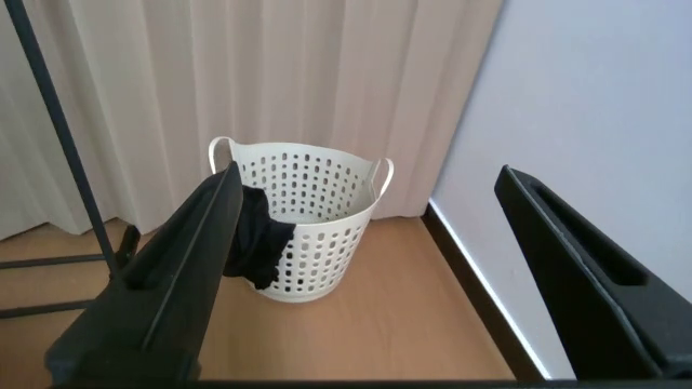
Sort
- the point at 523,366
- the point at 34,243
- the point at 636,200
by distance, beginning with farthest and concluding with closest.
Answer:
the point at 34,243 > the point at 523,366 > the point at 636,200

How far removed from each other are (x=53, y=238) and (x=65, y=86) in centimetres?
49.1

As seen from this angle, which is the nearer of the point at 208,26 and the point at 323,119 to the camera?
the point at 208,26

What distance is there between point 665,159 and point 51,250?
1.49 meters

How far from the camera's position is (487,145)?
103.6 centimetres

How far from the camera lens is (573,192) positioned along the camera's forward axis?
2.510 feet

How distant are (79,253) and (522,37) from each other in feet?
4.50

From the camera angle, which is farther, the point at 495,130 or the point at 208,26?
the point at 495,130

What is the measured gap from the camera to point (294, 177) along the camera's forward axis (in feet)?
3.75

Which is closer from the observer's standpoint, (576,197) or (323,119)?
(576,197)

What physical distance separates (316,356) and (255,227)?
38.0 centimetres

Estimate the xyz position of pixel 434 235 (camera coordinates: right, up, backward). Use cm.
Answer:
(33.4, -15.0, -131.8)

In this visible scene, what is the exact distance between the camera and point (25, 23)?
58.5 cm

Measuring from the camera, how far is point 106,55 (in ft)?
2.64

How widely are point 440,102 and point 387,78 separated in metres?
0.20

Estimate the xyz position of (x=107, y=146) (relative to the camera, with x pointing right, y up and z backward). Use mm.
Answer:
(-616, 126, -912)

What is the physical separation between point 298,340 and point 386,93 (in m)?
0.72

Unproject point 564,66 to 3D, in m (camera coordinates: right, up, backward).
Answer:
(0.489, 0.285, -0.778)

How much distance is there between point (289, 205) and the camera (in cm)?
119.9

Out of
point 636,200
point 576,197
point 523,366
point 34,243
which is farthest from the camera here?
point 34,243

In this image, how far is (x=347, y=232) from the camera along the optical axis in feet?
2.79

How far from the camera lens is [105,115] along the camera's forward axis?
85.4 centimetres

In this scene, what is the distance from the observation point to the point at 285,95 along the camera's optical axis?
0.99 meters
